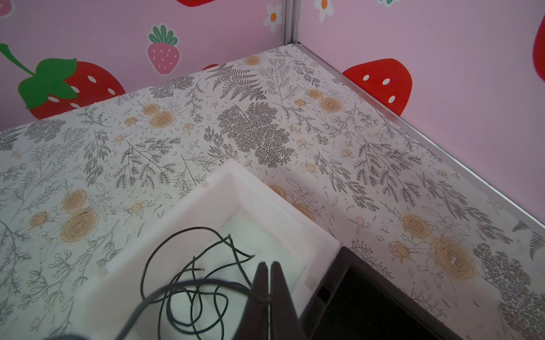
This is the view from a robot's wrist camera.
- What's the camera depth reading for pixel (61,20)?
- Looks like 320 mm.
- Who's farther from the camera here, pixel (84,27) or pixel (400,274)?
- Pixel (84,27) is the more distant one.
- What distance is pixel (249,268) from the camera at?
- 201 mm.
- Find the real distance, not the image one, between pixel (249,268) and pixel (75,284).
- roughly 182 mm
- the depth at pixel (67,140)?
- It's roughly 312 mm from the lens.
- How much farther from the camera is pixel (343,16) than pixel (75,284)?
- Something like 186 mm.
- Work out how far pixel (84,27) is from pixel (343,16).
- Just about 483 mm.
